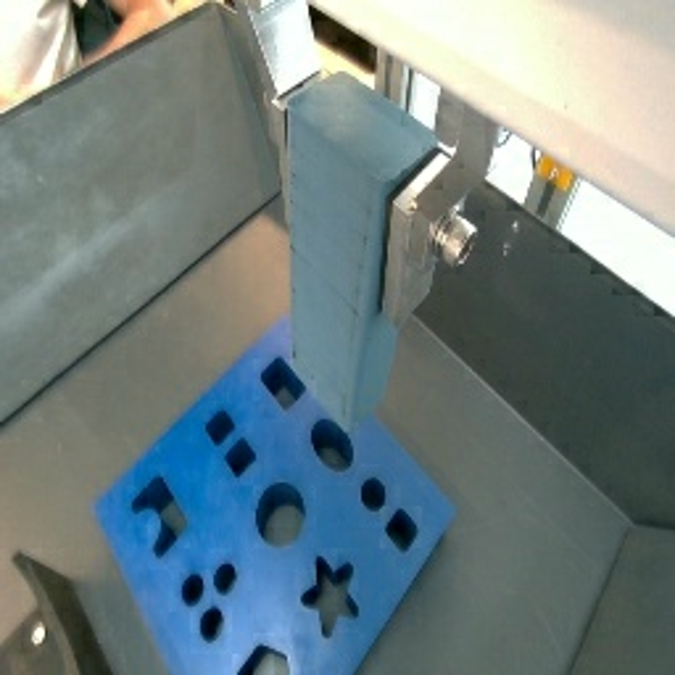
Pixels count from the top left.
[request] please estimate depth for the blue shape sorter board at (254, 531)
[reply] 13.8 in.
